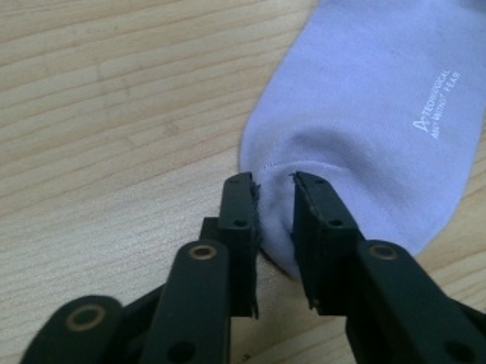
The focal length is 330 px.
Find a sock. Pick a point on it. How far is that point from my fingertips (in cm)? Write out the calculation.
Where the fingertips would meet: at (268, 204), depth ≈ 11.4 cm
Sock: at (366, 119), depth ≈ 11.1 cm
Forward = object depth - fingertip depth = 11.1 - 11.4 = -0.3 cm
Right of the fingertips ≈ 3.3 cm
Down from the fingertips ≈ -2.9 cm
Distance = √(forward² + right² + down²) = √((-0.3)² + 3.3² + (-2.9)²) = 4.4 cm
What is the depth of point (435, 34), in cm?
14.2
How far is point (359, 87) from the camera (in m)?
0.13
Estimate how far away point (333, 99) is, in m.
0.13
